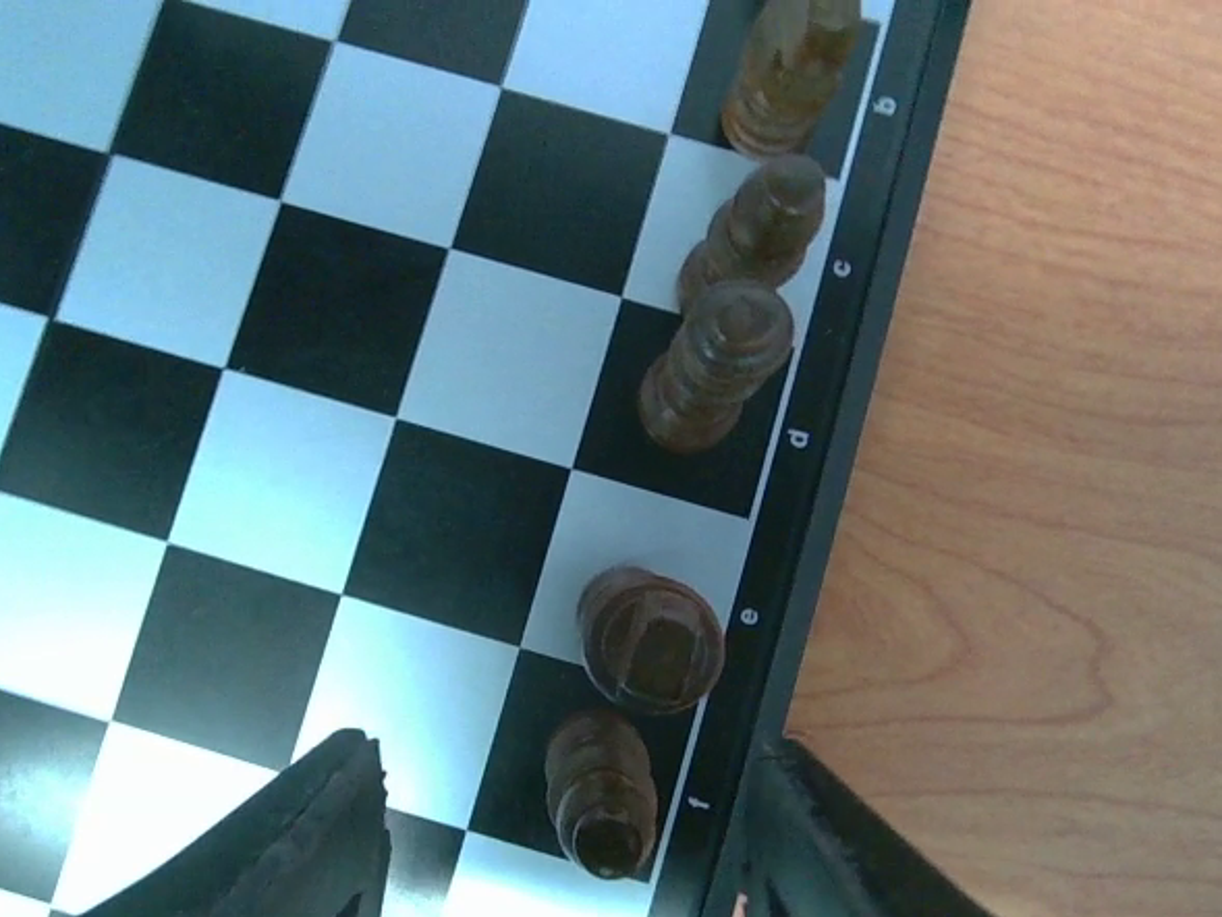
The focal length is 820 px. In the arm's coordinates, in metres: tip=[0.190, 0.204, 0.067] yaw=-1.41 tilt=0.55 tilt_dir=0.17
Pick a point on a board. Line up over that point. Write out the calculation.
Board: pixel (289, 291)
Spot straight below the gripper: (575, 766)
Error right in the image ≈ -0.051 m
Error up in the image ≈ 0.074 m
Image right, in the arm's axes = (cos(yaw), sin(yaw)) = (cos(-1.41), sin(-1.41)) = (0.160, -0.987)
Image up, in the arm's axes = (-sin(yaw), cos(yaw)) = (0.987, 0.160)
Move = error right * image right + error up * image up = -0.051 * (0.160, -0.987) + 0.074 * (0.987, 0.160) = (0.065, 0.062) m
Goal = tip + move = (0.190, 0.204) + (0.065, 0.062) = (0.255, 0.266) m
Distance to move = sqrt(0.065^2 + 0.062^2) = 0.090 m
Lined up already (within 0.02 m)? 0.090 >= 0.02, so no
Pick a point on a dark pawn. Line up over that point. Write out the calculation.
Dark pawn: pixel (654, 644)
Spot straight below the gripper: (575, 766)
Error right in the image ≈ 0.009 m
Error up in the image ≈ 0.018 m
Image right, in the arm's axes = (cos(yaw), sin(yaw)) = (cos(-1.41), sin(-1.41)) = (0.160, -0.987)
Image up, in the arm's axes = (-sin(yaw), cos(yaw)) = (0.987, 0.160)
Move = error right * image right + error up * image up = 0.009 * (0.160, -0.987) + 0.018 * (0.987, 0.160) = (0.019, -0.006) m
Goal = tip + move = (0.190, 0.204) + (0.019, -0.006) = (0.209, 0.198) m
Distance to move = sqrt(0.019^2 + (-0.006)^2) = 0.01992 m
Lined up already (within 0.02 m)? 0.01992 < 0.02, so yes
